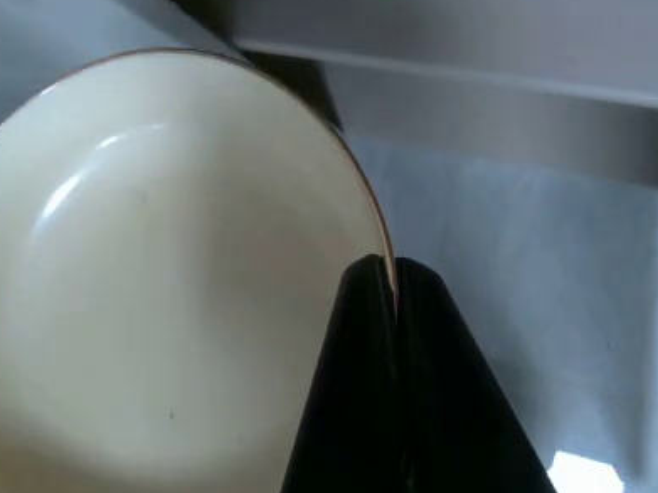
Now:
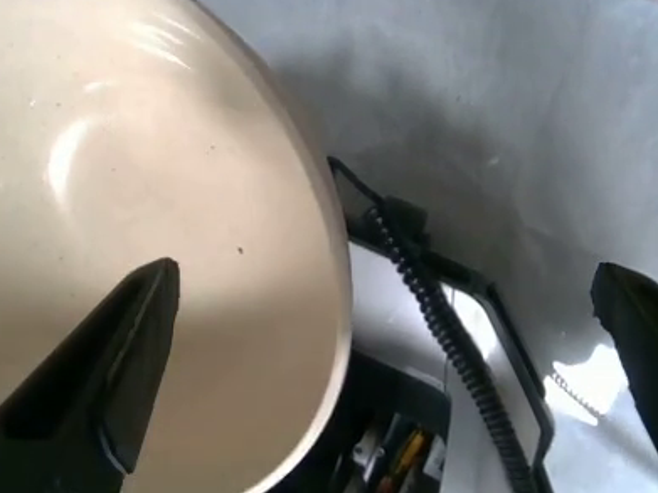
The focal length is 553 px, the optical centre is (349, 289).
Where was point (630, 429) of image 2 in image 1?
out of view
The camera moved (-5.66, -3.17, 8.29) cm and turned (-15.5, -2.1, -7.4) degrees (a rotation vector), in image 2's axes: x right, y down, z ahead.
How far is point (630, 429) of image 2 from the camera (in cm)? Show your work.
In image 1: out of view, so can't triangulate
Estimated depth ≈ 73.0 cm
